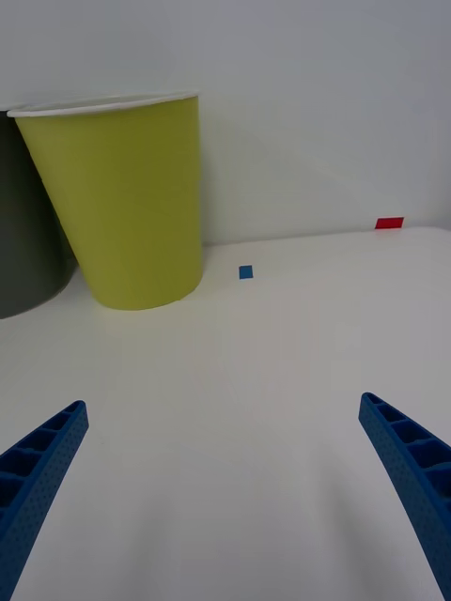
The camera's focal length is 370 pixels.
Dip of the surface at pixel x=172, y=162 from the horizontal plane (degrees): 84
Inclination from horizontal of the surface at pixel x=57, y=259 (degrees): 87
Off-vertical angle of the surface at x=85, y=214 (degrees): 9
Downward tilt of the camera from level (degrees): 32
